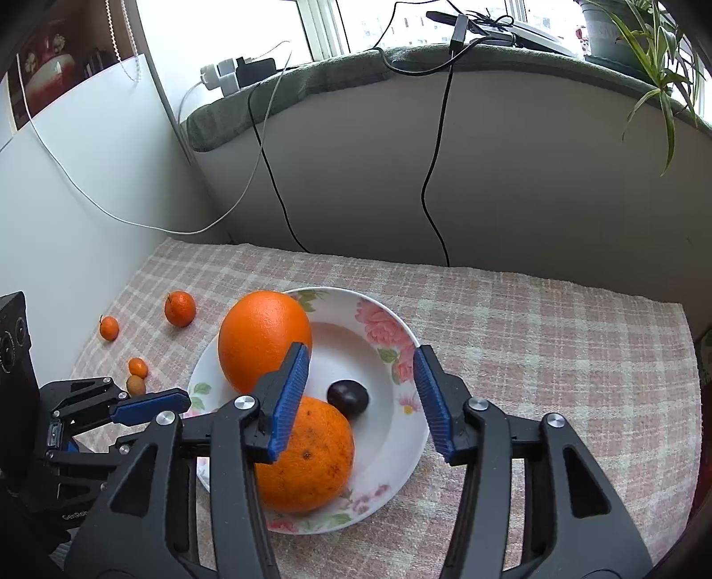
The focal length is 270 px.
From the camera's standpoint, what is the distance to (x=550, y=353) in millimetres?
165

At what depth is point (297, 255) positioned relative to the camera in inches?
12.32

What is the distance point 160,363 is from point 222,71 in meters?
0.451

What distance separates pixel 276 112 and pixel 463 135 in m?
0.244

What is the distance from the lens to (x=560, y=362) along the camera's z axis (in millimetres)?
158

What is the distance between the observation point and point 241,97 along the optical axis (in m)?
0.315

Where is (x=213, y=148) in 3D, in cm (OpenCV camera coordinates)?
(-26.6, -24.4, 41.0)

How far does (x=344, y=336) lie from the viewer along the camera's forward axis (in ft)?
0.657

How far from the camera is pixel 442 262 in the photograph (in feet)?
1.276

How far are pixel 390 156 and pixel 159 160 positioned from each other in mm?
457

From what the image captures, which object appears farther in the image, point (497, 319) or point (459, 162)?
point (459, 162)

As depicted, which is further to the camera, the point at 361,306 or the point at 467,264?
the point at 467,264

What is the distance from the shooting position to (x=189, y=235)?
0.513 m

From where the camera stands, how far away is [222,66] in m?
0.312

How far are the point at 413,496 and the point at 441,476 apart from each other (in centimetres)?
2.1

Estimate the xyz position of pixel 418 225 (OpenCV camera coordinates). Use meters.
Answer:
(0.081, -0.076, 0.360)

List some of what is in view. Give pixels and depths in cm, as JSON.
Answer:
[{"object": "mandarin", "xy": [180, 308], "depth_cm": 25.7}, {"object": "dark plum", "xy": [348, 398], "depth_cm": 15.6}, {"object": "small orange fruit", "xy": [138, 367], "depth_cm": 22.4}, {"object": "white flowered plate", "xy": [400, 445], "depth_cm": 13.0}]

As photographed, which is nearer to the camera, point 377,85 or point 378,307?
point 378,307
